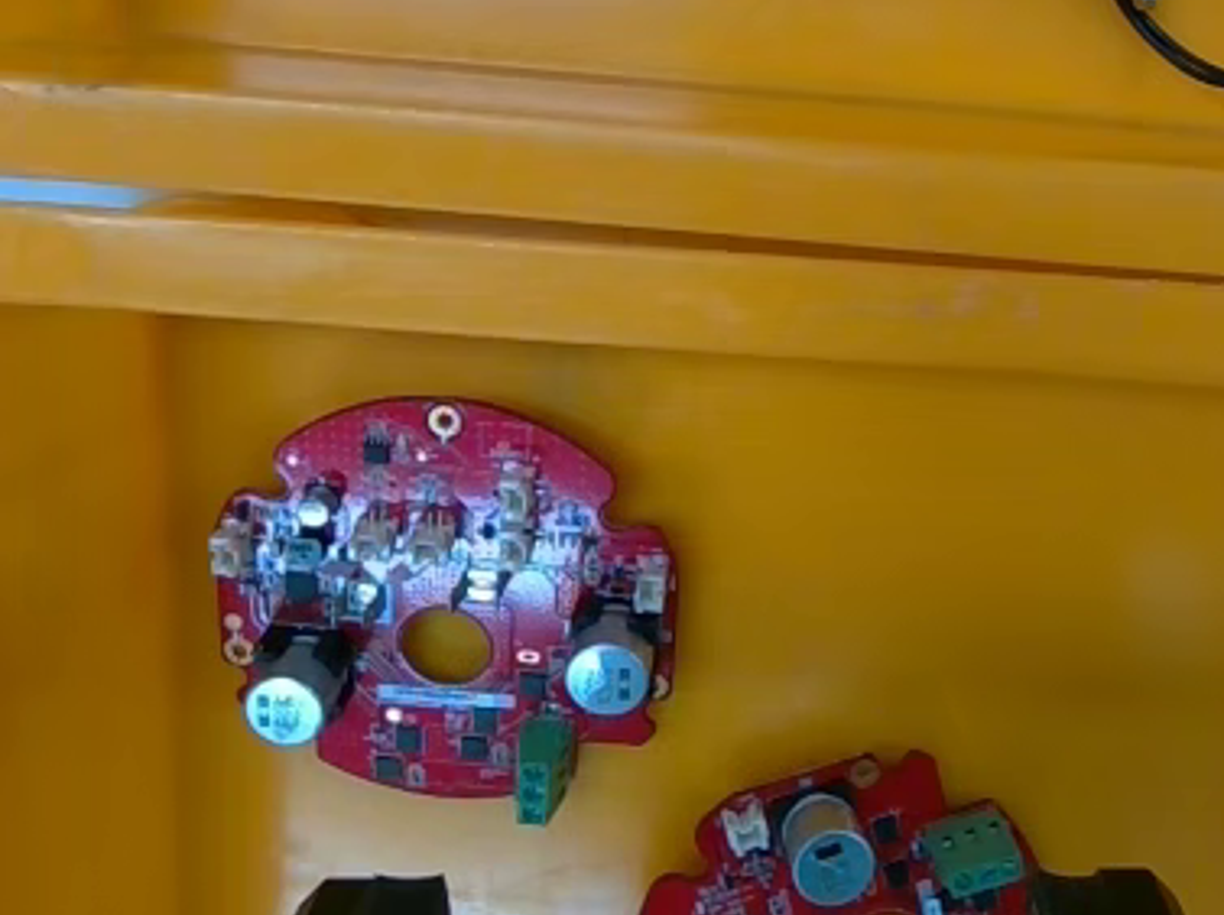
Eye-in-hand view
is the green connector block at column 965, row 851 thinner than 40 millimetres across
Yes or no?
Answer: Yes
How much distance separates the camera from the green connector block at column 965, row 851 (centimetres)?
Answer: 26
